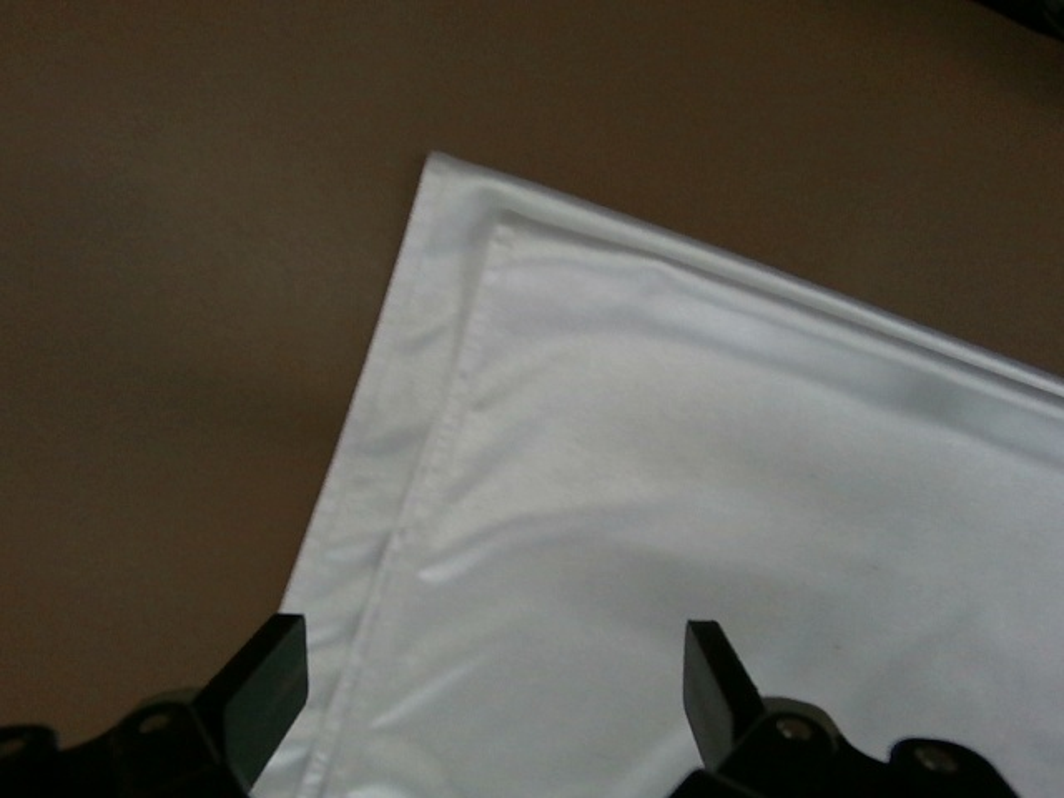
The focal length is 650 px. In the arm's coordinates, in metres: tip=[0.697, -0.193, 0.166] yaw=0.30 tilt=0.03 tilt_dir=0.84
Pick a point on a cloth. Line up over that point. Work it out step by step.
Cloth: pixel (748, 467)
Where the gripper would land: (508, 506)
Offset right in the picture ≈ 0.123 m
Offset up in the picture ≈ 0.016 m
Picture right, in the arm's axes = (cos(yaw), sin(yaw)) = (cos(0.30), sin(0.30)) = (0.955, 0.296)
Picture up, in the arm's axes = (-sin(yaw), cos(yaw)) = (-0.296, 0.955)
Move = offset right · picture right + offset up · picture up = 0.123 · (0.955, 0.296) + 0.016 · (-0.296, 0.955) = (0.113, 0.052) m
Goal = tip + move = (0.697, -0.193) + (0.113, 0.052) = (0.810, -0.141) m
Distance to move = √(0.113² + 0.052²) = 0.124 m
Lined up to begin with (within 0.02 m)? 0.124 ≥ 0.02, so no
